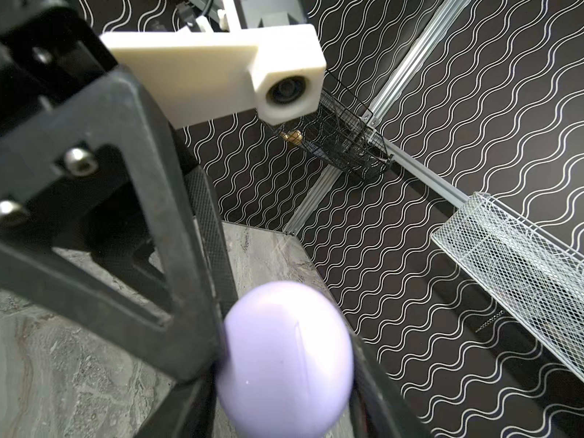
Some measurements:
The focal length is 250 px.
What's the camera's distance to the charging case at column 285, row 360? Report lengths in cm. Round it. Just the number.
8
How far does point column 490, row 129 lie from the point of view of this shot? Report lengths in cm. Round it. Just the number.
56
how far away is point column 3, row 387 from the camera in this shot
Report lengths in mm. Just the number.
234
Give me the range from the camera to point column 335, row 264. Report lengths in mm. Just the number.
778
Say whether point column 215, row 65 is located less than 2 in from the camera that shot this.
no
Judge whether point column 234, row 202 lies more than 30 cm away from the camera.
yes
